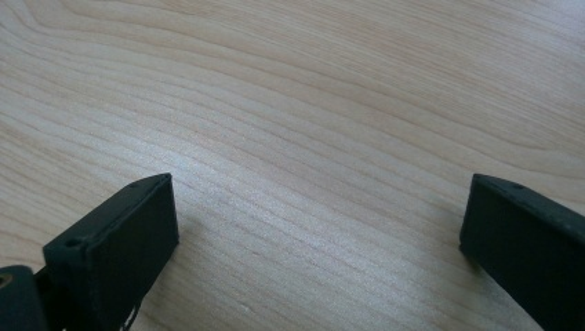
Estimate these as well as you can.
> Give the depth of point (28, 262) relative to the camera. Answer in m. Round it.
0.09 m.
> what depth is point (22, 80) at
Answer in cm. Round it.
13 cm.
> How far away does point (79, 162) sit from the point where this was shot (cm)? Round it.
11 cm.
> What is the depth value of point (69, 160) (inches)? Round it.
4 in.
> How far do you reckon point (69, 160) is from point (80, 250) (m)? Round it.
0.08 m.
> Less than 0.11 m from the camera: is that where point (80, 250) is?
Yes.
